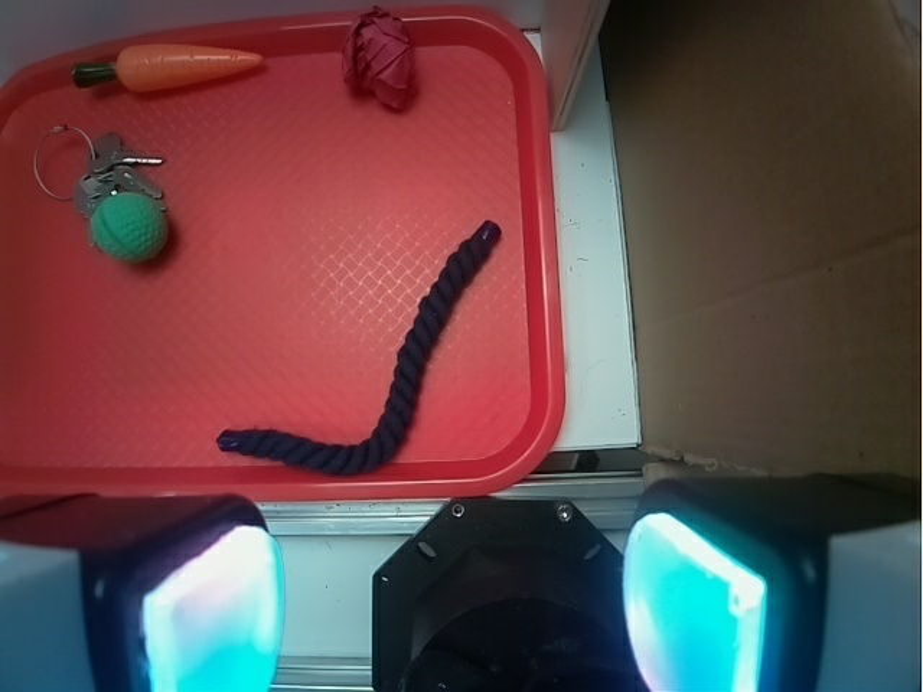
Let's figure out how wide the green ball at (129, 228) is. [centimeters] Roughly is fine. Best guess: 4 cm.
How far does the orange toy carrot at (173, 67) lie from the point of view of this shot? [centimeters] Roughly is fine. Somewhere near 31 cm.
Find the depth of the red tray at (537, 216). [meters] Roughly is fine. About 0.30 m from the camera.
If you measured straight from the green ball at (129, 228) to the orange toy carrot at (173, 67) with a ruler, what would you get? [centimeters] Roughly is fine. ~12 cm
